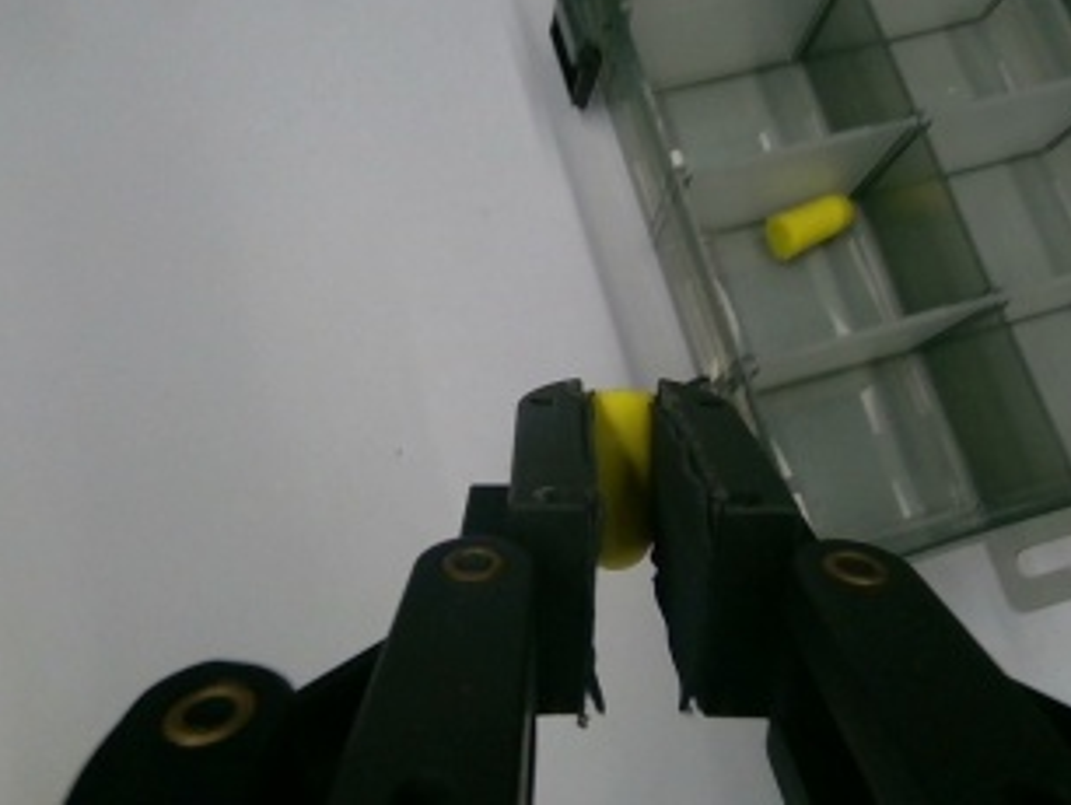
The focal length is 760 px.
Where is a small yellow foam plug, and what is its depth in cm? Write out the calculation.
Position in the image: (621, 407)
Edges: (623, 393), (623, 568)
Apparent size = 568 − 393 = 175 px
Physical size ≈ 2.0 cm
Distance = focal length × physical size ÷ apparent size = 760 × 2.0 ÷ 175 = 8.7 cm
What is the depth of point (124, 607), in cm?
19.6
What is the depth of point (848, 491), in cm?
20.6
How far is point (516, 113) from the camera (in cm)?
23.0
